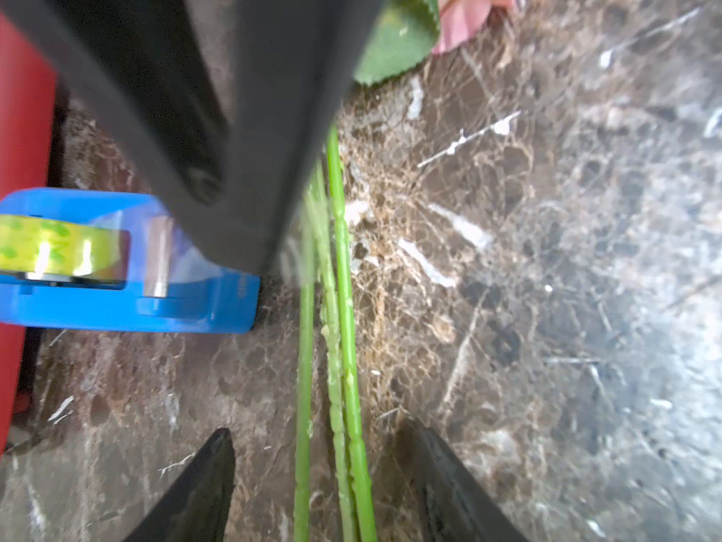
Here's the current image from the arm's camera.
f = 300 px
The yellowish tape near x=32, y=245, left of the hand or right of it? Left.
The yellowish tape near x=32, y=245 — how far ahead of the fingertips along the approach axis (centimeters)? Approx. 3.6 centimetres.
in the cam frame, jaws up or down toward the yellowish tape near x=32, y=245 Up.
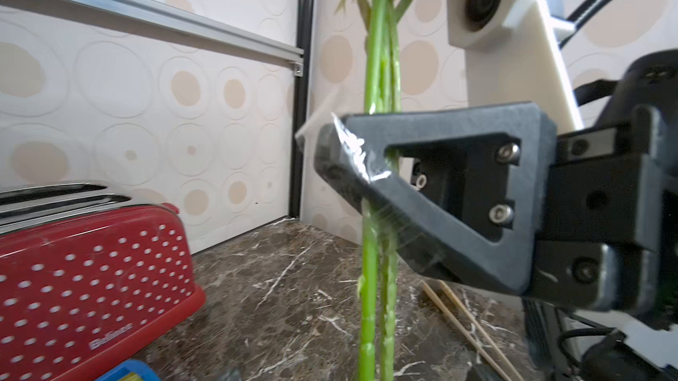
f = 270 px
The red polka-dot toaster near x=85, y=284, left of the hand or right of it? Left.
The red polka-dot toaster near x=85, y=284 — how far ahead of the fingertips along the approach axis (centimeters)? Approx. 17.8 centimetres.
